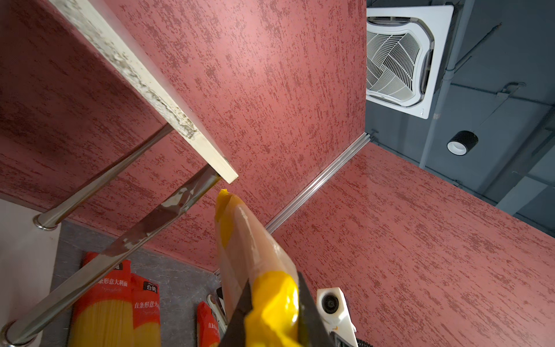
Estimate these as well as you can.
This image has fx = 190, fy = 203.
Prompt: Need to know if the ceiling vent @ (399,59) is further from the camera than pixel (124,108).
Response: Yes.

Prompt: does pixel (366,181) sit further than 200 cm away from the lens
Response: No.

